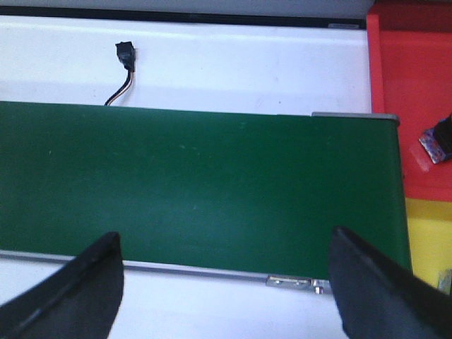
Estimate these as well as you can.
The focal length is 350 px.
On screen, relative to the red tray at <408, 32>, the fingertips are lower.
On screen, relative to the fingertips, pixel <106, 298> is lower.
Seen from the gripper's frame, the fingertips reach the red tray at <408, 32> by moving 22.6 cm right, 6.8 cm up and 37.3 cm forward.
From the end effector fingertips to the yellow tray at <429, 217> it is 30.3 cm.
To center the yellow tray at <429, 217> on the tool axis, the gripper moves 19.7 cm right and 10.1 cm down.
